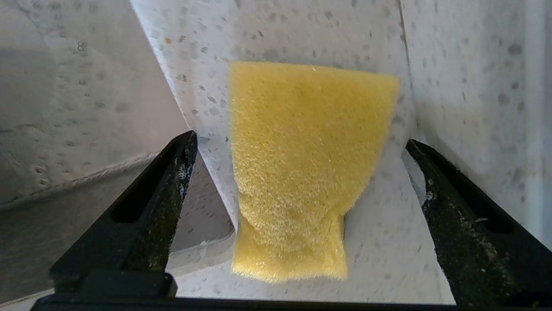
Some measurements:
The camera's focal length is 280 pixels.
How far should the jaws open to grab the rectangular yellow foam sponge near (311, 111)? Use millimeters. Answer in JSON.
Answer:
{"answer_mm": 60}
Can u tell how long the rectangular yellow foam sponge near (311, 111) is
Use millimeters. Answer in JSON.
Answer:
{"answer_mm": 96}
